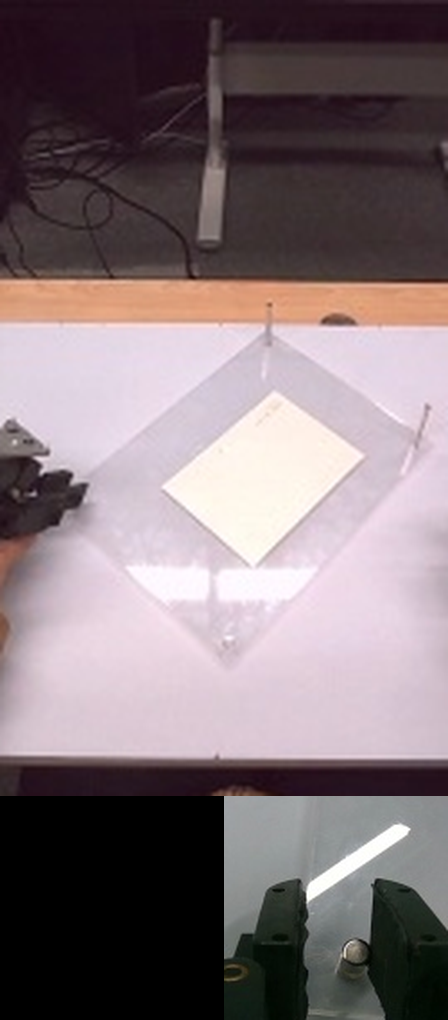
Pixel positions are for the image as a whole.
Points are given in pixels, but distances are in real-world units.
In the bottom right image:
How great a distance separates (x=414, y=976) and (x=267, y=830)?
8.0 centimetres

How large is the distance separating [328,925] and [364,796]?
0.058 m

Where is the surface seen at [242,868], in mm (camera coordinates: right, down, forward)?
(-30, -13, 124)

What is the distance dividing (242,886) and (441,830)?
7.2 centimetres

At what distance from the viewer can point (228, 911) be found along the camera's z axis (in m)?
0.116

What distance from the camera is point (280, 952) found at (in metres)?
0.070

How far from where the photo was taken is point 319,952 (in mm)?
105

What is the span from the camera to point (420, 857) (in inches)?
5.27

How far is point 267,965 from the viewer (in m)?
0.070

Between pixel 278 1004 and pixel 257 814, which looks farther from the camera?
pixel 257 814

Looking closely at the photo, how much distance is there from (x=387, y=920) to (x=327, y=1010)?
0.115 ft

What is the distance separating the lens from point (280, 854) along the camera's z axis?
129 mm

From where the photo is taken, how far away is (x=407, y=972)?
0.241ft

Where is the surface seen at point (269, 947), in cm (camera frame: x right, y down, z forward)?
(-1.2, 0.7, 6.9)

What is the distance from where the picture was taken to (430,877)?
0.429ft

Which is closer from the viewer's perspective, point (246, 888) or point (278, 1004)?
point (278, 1004)
